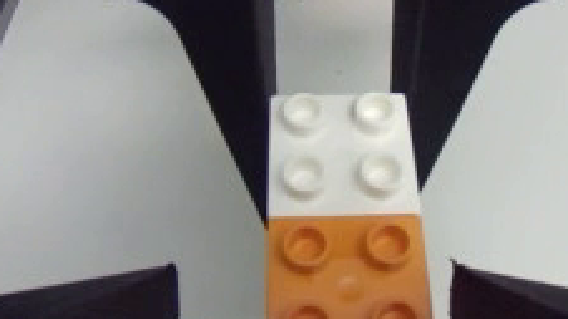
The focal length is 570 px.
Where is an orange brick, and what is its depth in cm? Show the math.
Position in the image: (348, 262)
Endpoints: (267, 295), (428, 295)
Span in pixels = 428 − 267 = 161 px
Real span ≈ 3.0 cm
Distance = focal length × real span / span in pixels = 570 × 3.0 / 161 = 10.6 cm
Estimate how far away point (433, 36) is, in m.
0.13
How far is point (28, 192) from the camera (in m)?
0.28
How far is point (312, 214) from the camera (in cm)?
11.5
